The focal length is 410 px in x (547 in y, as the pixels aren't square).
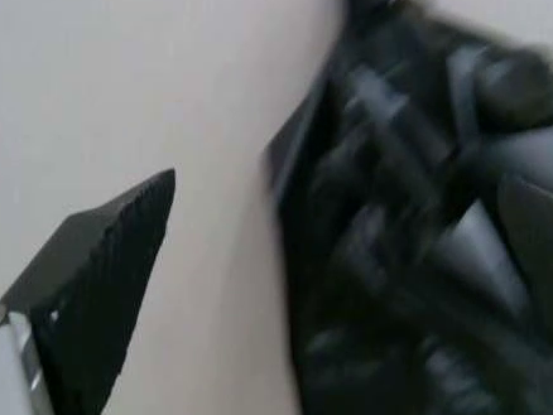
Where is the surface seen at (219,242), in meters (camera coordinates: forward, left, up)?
(0.428, 0.057, -0.027)

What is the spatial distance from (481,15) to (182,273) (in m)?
0.413

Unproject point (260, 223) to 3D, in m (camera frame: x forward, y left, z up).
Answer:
(0.440, 0.015, -0.013)

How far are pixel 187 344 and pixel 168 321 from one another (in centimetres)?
2.9

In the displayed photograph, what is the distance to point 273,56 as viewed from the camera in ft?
1.338

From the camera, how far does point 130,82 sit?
1.229 ft

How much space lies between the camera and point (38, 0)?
1.125ft

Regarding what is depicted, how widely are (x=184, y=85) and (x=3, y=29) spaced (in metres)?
0.147

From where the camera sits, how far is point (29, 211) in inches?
14.57

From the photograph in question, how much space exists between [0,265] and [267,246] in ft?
0.798

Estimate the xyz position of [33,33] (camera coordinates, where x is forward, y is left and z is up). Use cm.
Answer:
(34.6, 20.1, 10.9)

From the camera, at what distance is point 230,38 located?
0.393 metres

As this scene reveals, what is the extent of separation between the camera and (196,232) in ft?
1.370

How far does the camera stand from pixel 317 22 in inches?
16.33

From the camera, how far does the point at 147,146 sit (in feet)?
1.277

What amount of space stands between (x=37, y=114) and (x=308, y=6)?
260 mm

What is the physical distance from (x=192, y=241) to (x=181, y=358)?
3.78 inches

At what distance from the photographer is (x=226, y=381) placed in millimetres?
457
